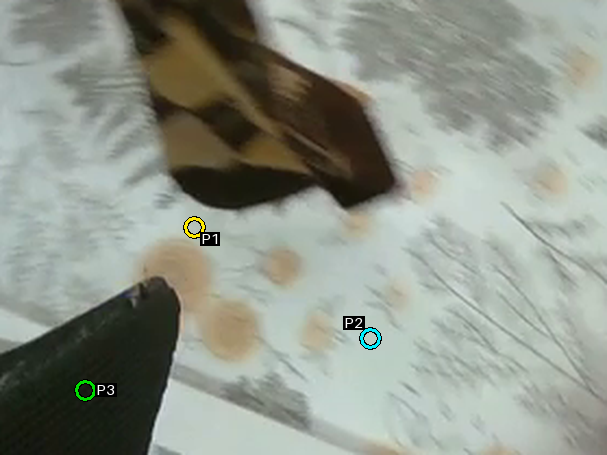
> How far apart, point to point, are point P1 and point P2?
Around 108 mm.
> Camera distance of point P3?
Around 115 mm.
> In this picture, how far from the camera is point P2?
Around 403 mm.
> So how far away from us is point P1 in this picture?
Around 443 mm.
